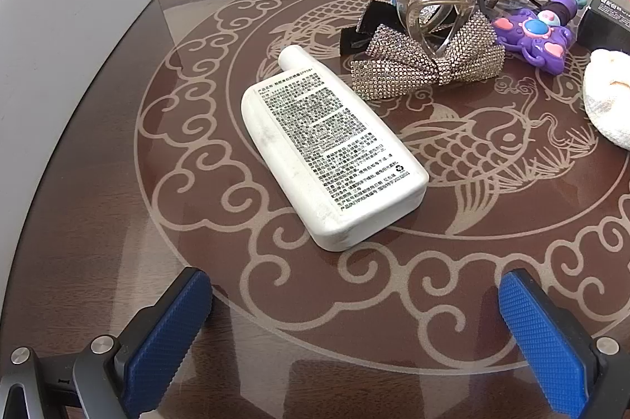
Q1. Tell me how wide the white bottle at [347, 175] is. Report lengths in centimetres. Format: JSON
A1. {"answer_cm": 4.8}

